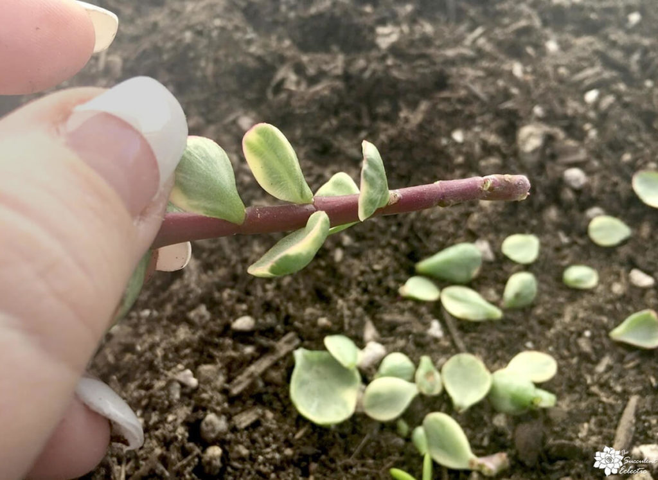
Q: How broad is the green leaf at column 207, row 182? No need to be exact.
A: 1 centimeter
Q: distance camera the green leaf at column 207, row 182
No need to be exact.
A: 11 centimeters or so.
